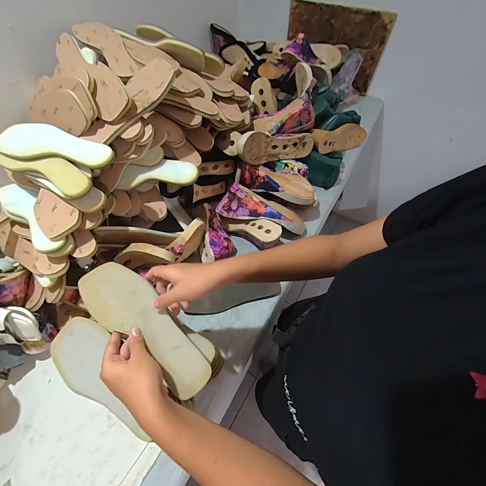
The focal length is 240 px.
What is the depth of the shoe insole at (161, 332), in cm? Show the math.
Edge pixels: (89, 271), (208, 382)
Real size ≈ 23.9 cm
Size in pixels = √((208 − 89)² + (382 − 271)²) = 163 px
Distance = focal length × real size / size in pixels = 240 × 23.9 / 163 = 35.2 cm
